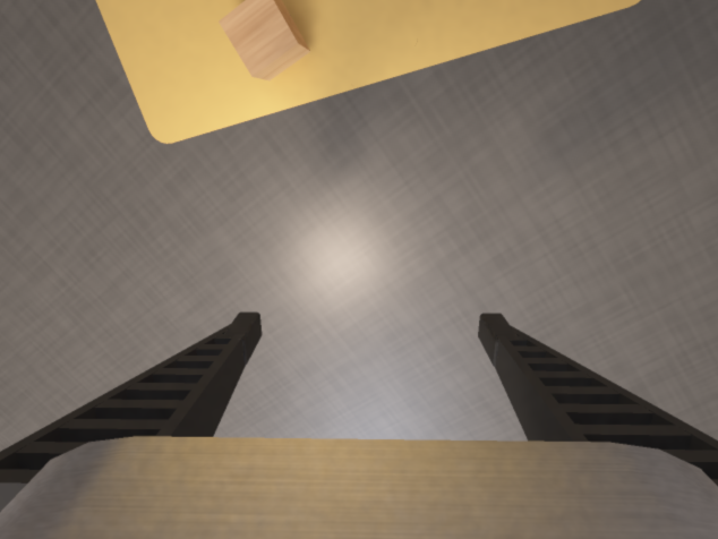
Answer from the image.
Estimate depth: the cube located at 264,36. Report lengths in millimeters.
Somewhere near 206 mm.
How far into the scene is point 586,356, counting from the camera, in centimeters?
28 cm.
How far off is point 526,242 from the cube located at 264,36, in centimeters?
Looks like 19 cm.
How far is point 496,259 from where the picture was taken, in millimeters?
I'd estimate 264 mm.
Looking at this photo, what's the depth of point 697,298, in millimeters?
Approximately 259 mm.
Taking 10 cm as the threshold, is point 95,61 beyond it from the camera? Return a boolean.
true
